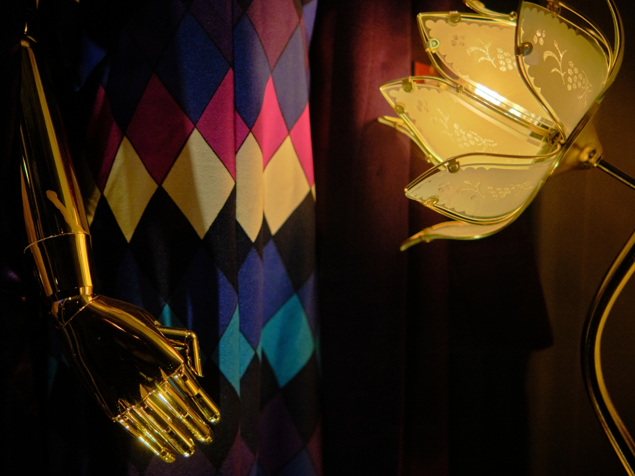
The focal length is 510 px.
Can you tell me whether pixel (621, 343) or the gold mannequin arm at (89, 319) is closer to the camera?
gold mannequin arm at (89, 319)
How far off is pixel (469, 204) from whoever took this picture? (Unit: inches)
21.9
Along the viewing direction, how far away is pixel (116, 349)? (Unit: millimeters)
483
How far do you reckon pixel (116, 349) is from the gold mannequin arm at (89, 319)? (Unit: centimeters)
3.8
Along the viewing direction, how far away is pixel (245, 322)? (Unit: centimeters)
59.8
